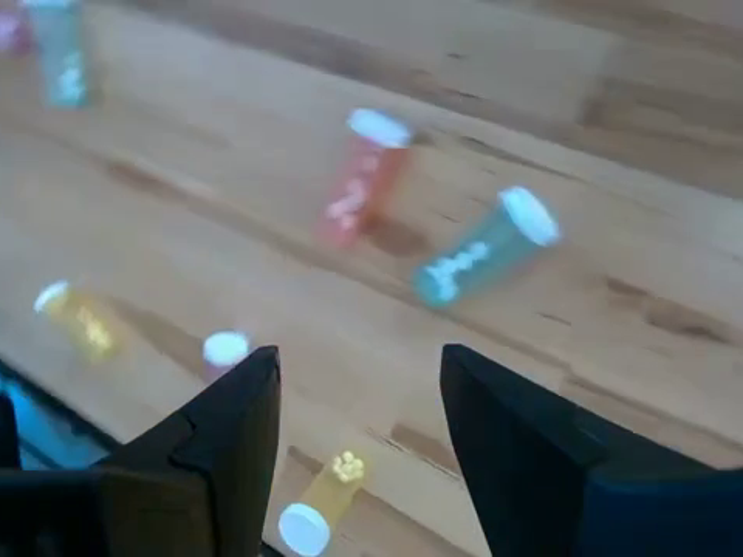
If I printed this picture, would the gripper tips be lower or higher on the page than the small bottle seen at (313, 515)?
The gripper tips are higher in the picture.
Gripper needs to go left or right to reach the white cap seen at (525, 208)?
right
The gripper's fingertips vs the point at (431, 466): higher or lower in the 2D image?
The gripper's fingertips are higher in the 2D image.
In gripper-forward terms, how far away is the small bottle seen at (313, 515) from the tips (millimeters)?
96 mm.
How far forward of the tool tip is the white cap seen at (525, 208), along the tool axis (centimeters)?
Still 11.3 cm.
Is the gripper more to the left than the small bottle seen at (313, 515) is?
No
